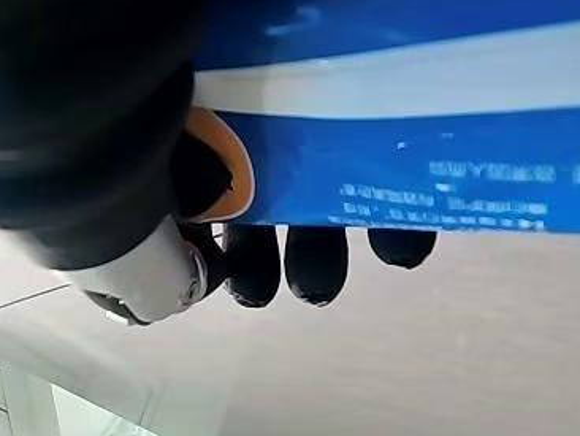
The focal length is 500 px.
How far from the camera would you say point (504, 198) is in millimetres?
68

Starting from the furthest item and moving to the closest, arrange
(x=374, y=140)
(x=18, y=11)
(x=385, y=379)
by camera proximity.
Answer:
1. (x=385, y=379)
2. (x=374, y=140)
3. (x=18, y=11)

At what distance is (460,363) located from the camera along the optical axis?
0.762 m

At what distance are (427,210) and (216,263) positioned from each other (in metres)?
0.071

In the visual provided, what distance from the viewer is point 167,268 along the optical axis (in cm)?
9.5

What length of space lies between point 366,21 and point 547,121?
25 millimetres

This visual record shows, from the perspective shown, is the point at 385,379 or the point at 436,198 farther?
the point at 385,379

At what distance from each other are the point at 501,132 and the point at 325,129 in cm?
2.4

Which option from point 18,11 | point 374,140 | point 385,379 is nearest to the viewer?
point 18,11

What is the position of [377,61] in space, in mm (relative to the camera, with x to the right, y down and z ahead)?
(11, -20, 66)

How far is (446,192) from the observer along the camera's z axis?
0.072 metres

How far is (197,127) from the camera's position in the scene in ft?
0.280

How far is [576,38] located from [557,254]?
572 mm

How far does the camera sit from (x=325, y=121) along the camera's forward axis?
74 millimetres

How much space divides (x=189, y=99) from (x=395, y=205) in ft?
0.113

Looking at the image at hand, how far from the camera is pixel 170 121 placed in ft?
0.224

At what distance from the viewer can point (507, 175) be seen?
0.066 meters

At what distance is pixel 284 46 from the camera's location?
0.071m

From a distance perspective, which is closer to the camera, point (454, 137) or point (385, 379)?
point (454, 137)

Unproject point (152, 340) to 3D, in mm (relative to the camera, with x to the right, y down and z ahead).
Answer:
(-258, 230, 923)

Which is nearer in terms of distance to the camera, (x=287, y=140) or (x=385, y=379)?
(x=287, y=140)

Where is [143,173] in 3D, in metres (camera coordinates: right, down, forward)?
(-0.020, -0.006, 0.068)

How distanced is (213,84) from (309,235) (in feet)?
0.235
